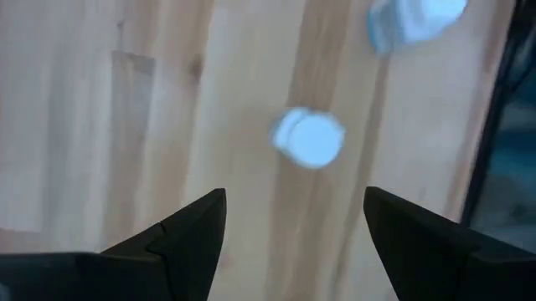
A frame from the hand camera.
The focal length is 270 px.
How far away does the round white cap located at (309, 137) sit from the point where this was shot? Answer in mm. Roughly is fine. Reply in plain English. Depth: 201 millimetres.
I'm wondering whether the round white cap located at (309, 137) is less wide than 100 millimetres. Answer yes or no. yes
